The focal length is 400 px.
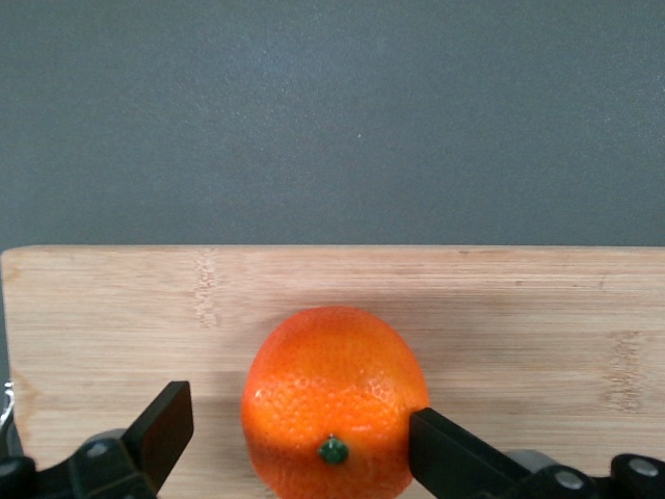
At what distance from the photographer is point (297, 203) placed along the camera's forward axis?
0.184 metres

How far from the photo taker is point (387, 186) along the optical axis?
183mm

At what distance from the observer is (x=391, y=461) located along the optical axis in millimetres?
128

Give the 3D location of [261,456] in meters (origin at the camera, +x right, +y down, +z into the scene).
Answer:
(-0.025, 0.067, 0.132)

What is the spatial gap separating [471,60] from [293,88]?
80 millimetres

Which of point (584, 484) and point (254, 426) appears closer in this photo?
point (584, 484)

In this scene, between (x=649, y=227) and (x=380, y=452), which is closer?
(x=380, y=452)

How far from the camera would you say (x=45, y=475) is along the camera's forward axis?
0.102 m

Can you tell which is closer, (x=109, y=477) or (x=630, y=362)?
(x=109, y=477)

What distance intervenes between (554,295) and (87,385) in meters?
0.212

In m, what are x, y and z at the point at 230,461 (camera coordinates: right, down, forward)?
(-0.049, 0.095, 0.184)

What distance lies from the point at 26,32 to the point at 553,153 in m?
0.242

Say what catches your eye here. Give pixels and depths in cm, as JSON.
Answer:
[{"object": "orange", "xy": [334, 400], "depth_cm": 12.6}]

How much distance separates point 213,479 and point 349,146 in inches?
6.54

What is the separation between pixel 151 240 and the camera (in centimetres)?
18.7

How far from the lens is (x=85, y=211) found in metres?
0.186

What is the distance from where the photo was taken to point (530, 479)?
99 mm

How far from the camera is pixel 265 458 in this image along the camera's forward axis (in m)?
0.131
